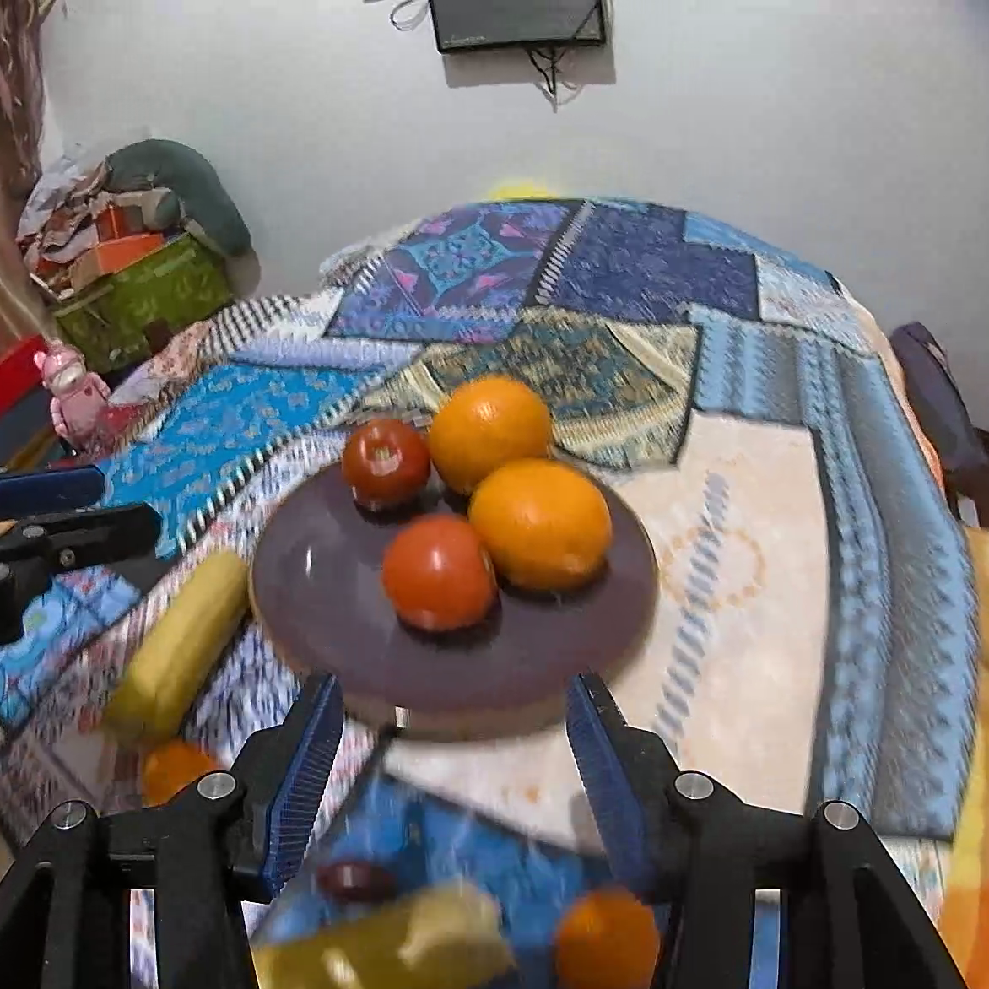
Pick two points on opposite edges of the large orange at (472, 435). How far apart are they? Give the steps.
Physical size: about 6.4 cm
Edge pixels: (431, 456), (543, 401)
Apparent size = sqrt((543 - 431)^2 + (456 - 401)^2) = 125 px
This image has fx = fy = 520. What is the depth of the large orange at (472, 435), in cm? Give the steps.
Distance = focal length * physical size / apparent size = 520 * 6.4 / 125 = 26.6 cm
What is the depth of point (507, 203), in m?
0.528
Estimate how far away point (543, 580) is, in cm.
22.6
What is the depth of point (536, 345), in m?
0.410
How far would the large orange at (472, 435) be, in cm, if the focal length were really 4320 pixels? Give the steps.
Distance = focal length * physical size / apparent size = 4320 * 6.4 / 125 = 221.2 cm
